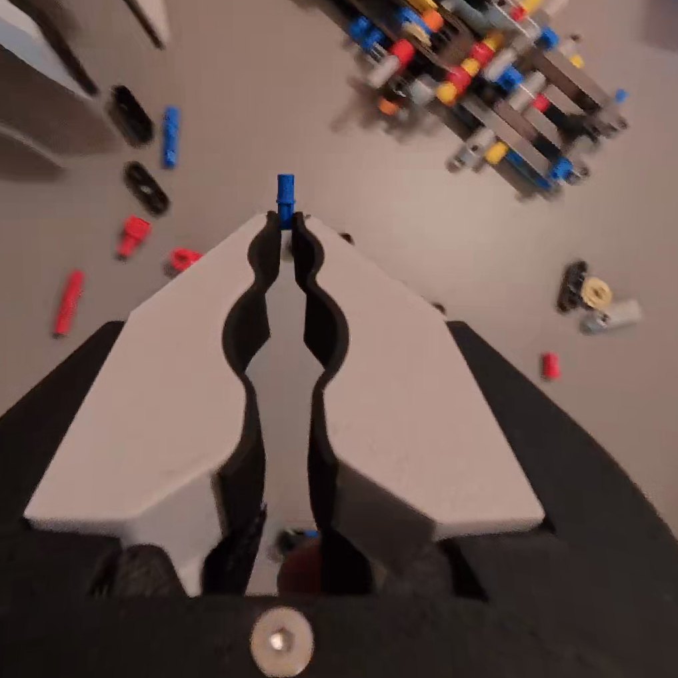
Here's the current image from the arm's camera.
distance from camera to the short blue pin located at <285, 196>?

14.6 cm

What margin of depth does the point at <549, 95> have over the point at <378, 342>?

14.3 cm

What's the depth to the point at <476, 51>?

21.0 cm

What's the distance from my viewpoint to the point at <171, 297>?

9.7 cm

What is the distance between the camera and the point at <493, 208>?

23.6 cm

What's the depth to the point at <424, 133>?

23.1 cm

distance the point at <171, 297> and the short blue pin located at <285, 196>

6.1 cm

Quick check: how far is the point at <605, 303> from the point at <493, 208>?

6.2 cm

